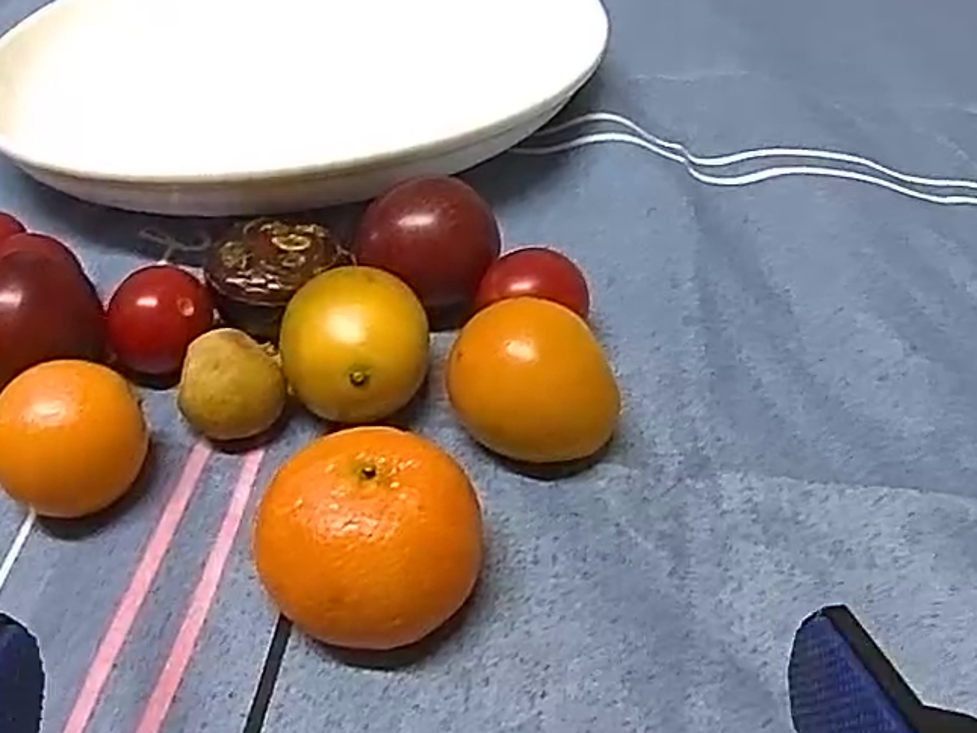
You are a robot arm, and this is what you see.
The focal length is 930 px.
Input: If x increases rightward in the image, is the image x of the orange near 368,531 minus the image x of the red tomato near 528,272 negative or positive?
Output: Negative.
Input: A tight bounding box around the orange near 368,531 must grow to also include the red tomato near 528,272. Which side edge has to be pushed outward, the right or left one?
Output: Right.
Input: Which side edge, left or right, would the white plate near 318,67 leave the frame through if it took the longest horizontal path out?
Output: Right.
